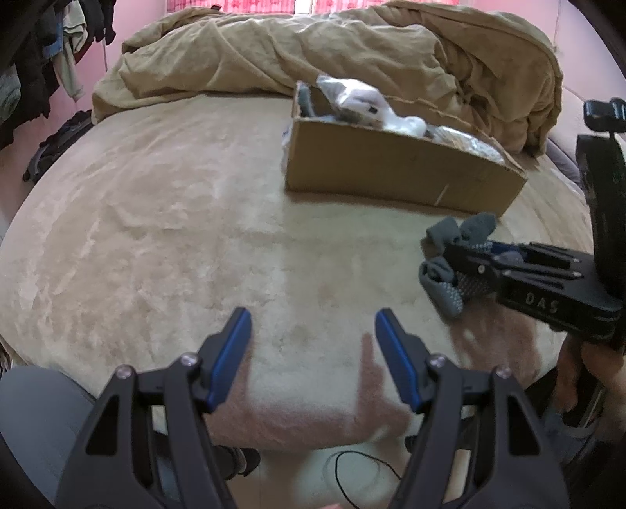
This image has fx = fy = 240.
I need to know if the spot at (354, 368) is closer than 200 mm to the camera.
Yes
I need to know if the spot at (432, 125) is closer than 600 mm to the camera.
Yes
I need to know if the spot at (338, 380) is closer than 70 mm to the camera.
No
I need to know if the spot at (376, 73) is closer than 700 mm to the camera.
Yes
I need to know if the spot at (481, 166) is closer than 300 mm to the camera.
Yes
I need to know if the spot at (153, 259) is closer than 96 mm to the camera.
No
